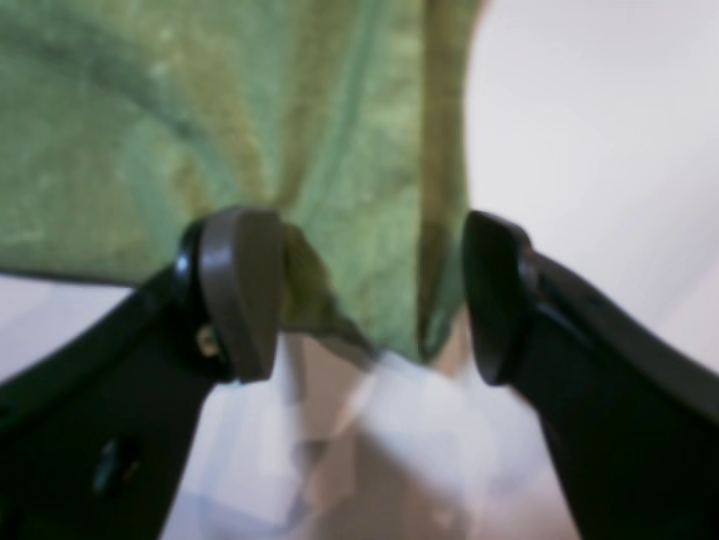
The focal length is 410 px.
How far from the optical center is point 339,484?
132mm

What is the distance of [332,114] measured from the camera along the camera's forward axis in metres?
0.11

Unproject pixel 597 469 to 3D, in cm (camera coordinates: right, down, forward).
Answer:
(3.9, 3.3, 6.6)

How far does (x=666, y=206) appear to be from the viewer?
0.13m

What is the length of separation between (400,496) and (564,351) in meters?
0.09

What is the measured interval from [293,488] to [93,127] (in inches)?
4.72

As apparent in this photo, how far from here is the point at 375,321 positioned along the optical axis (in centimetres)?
11.2

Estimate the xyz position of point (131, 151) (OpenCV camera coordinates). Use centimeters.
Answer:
(-6.1, -3.2, 11.2)

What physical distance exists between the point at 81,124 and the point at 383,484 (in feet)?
0.45

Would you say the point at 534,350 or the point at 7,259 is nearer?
the point at 534,350

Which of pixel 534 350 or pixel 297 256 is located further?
pixel 297 256

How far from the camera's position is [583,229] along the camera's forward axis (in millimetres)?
131

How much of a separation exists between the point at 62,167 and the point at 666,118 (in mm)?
180

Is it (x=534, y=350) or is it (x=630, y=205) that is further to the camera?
(x=630, y=205)

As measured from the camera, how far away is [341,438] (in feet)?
0.43

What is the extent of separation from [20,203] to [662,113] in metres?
0.19

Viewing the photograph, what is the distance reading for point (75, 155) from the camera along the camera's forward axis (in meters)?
0.11

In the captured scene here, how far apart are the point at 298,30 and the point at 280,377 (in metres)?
0.10

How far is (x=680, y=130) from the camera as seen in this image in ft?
0.43

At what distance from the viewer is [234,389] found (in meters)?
0.13

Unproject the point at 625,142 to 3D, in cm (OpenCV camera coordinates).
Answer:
(8.5, -4.1, 12.9)
